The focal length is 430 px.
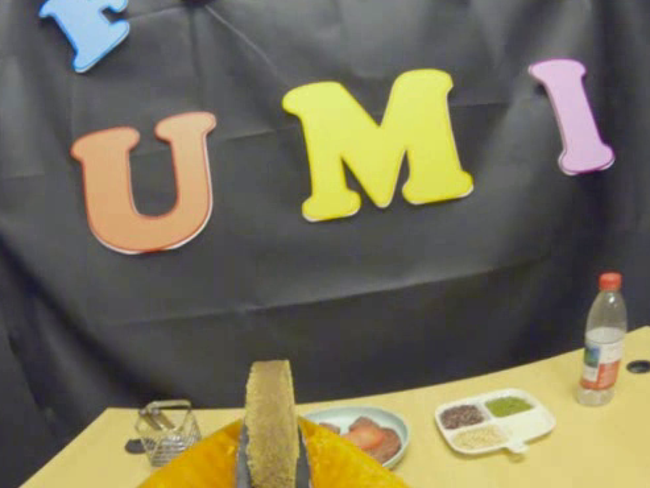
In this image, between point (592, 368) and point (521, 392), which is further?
point (521, 392)

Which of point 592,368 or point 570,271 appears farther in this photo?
point 570,271

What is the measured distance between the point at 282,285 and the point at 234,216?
0.181m

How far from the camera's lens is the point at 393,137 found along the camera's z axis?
834mm

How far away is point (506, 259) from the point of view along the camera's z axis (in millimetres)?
848

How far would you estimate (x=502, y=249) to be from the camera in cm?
84.6

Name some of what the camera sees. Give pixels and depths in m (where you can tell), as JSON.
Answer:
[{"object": "round plate", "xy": [372, 433], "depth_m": 0.563}, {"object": "small wire basket", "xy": [168, 430]}, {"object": "white divided tray", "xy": [495, 422], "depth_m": 0.537}, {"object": "clear plastic bottle", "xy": [601, 340]}]

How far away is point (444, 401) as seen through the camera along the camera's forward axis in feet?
2.156

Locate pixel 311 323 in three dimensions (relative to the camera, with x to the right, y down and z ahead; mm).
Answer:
(-25, 181, 830)

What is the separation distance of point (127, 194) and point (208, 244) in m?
0.210

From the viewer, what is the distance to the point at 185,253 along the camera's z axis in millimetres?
809

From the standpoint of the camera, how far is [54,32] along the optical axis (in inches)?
29.79

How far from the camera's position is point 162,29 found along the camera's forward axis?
78.5 centimetres

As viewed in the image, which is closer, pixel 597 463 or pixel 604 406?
pixel 597 463

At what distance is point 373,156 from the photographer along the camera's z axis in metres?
0.835

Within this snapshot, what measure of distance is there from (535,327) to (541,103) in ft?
1.901

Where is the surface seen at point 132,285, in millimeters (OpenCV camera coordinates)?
(-388, 100, 798)

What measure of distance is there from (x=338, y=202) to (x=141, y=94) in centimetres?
49.9
